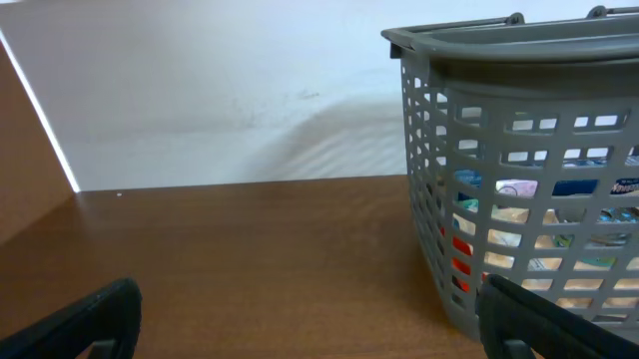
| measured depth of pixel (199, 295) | 0.403 m. |
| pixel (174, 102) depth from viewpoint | 0.610 m. |
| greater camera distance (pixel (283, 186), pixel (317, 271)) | Pixel (283, 186). |
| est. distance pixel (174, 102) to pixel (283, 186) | 0.261 m. |
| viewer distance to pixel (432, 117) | 0.275 m. |
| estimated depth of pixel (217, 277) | 0.430 m. |
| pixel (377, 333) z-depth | 0.338 m. |
